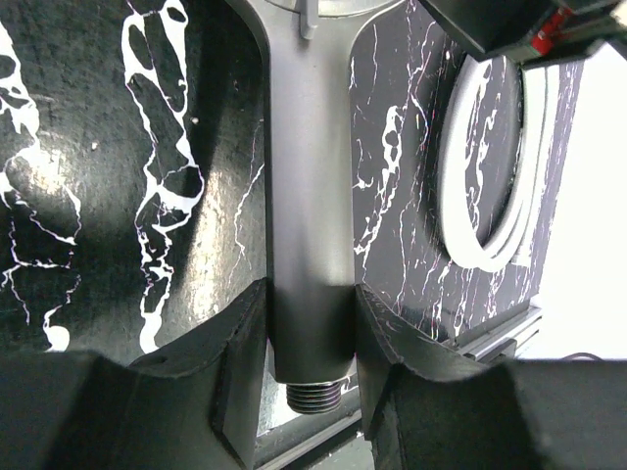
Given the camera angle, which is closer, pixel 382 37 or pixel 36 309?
pixel 36 309

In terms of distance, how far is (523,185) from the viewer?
470 millimetres

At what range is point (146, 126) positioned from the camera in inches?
5.50

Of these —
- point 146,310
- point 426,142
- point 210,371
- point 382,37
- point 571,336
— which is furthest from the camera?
point 571,336

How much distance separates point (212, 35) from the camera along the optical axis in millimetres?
152

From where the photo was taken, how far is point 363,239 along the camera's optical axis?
0.255 metres

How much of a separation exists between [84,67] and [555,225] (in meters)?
0.790

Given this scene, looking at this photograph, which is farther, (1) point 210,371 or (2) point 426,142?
(2) point 426,142

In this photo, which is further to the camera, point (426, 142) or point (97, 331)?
point (426, 142)

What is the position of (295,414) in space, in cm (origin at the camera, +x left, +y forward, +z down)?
(1.2, 23.5, 10.9)

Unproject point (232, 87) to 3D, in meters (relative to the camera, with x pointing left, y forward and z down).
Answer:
(0.035, 0.163, -0.065)

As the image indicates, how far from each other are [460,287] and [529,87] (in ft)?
0.791

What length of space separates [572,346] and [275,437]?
2.382 feet

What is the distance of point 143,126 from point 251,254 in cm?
7.6

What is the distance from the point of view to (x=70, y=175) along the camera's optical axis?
0.125m

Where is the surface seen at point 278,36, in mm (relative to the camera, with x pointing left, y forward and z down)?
(12, 128, -68)

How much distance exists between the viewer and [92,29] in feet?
0.400

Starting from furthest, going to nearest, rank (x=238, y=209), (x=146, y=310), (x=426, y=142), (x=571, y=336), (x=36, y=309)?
(x=571, y=336) > (x=426, y=142) > (x=238, y=209) > (x=146, y=310) > (x=36, y=309)

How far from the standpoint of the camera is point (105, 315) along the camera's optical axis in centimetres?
14.1

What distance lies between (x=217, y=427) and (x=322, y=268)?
0.217 feet

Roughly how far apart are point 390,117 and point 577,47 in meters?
0.124

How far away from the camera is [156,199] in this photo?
0.483 ft

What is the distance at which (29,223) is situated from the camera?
119mm
